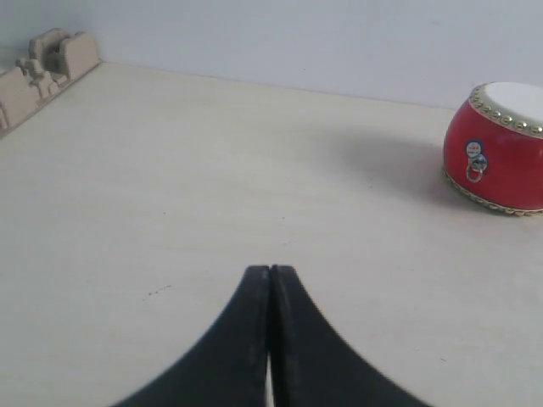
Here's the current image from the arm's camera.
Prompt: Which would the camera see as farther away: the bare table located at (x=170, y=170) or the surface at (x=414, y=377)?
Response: the bare table located at (x=170, y=170)

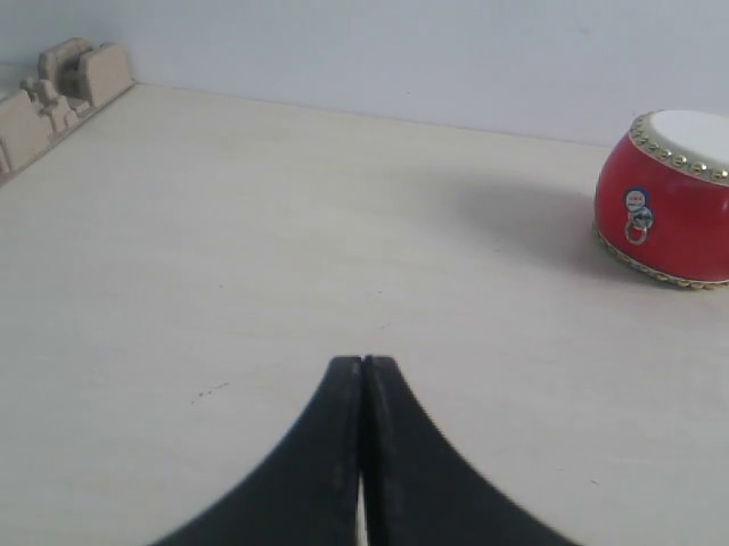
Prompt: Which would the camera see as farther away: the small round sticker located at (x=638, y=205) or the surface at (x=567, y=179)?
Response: the surface at (x=567, y=179)

